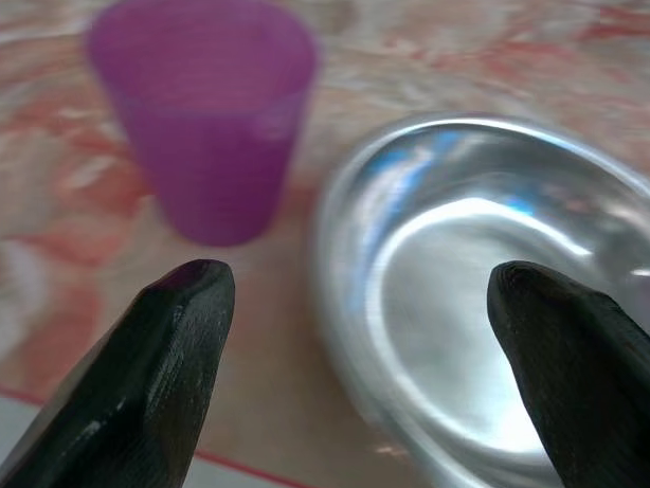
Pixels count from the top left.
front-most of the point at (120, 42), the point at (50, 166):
point at (120, 42)
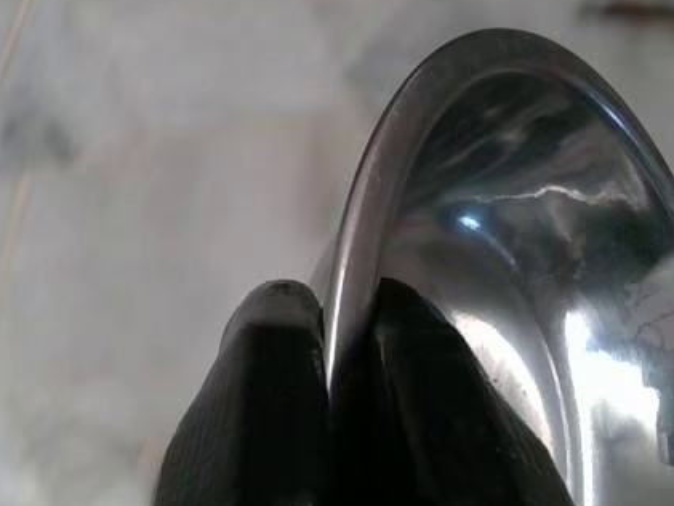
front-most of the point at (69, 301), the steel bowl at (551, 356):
steel bowl at (551, 356)
